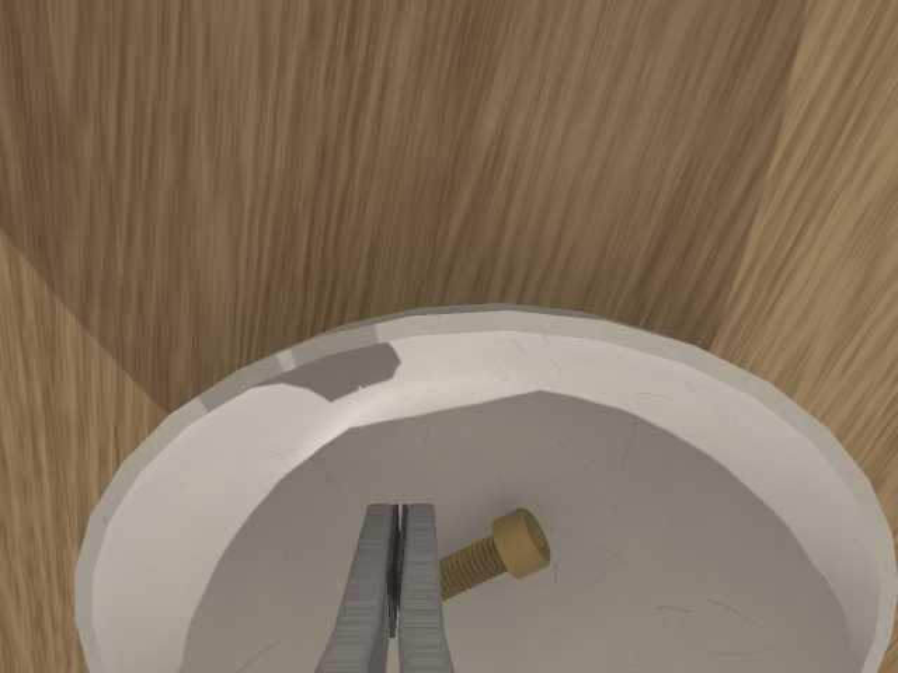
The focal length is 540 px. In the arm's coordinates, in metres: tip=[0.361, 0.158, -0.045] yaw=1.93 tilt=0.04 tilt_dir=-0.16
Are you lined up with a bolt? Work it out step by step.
Bolt: at (497, 554)
Going straight down, the gripper lands at: (409, 471)
Gap right in the picture ≈ 0.023 m
Gap up in the picture ≈ -0.018 m
Picture right, in the arm's axes = (cos(yaw), sin(yaw)) = (cos(1.93), sin(1.93)) = (-0.352, 0.936)
Picture up, in the arm's axes = (-sin(yaw), cos(yaw)) = (-0.936, -0.352)
Move = gap right × picture right + gap up × picture up = 0.023 × (-0.352, 0.936) + (-0.018) × (-0.936, -0.352) = (0.009, 0.028) m
Target = tip + move = (0.361, 0.158) + (0.009, 0.028) = (0.370, 0.186) m
Distance to move = √(0.009² + 0.028²) = 0.029 m
Lined up (within 0.02 m)? 0.029 ≥ 0.02, so no
